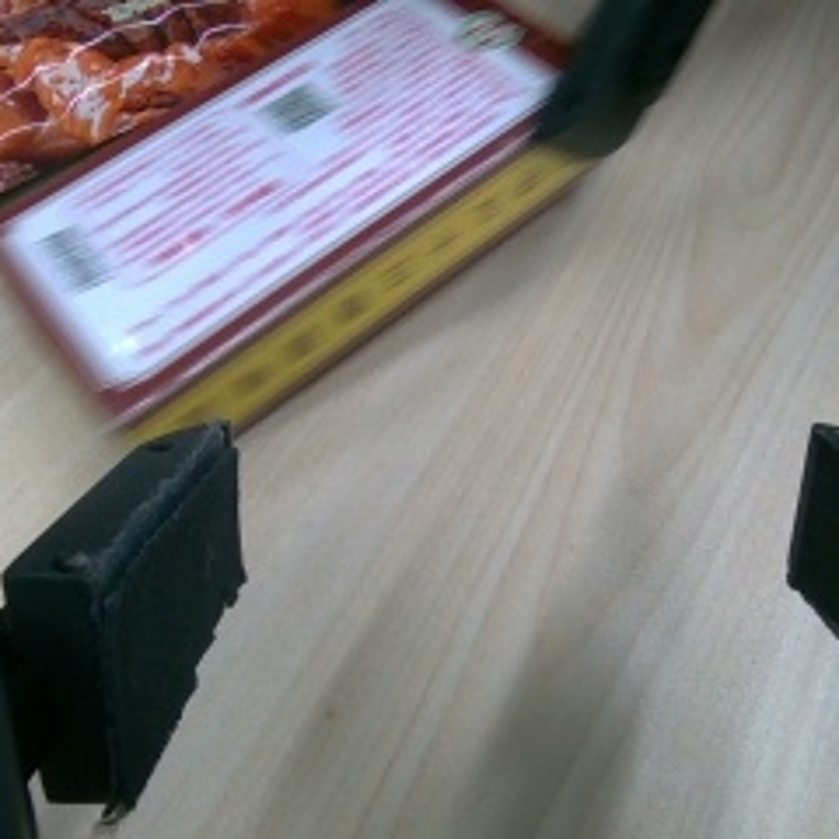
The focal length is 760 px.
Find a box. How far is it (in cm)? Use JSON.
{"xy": [256, 228], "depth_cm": 14.5}
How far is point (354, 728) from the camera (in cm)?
12.5
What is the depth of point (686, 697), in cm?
13.0
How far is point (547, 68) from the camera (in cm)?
16.4
